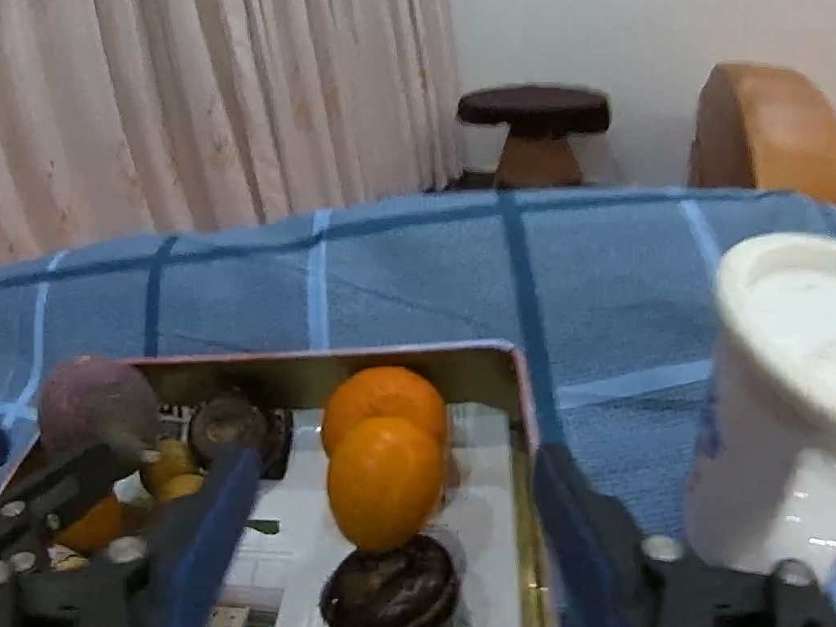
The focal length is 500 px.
**Question:** To crop this photo so the purple fruit near [92, 400] is cut out but the orange near [385, 484] stays in, which side should be trimmed: right or left? Format: JSON
**Answer:** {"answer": "left"}

**Question:** Trimming a strip off just one side edge, which side, right or left, would you crop to cut out the purple fruit near [92, 400] but keep the orange near [385, 484]? Format: JSON
**Answer:** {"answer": "left"}

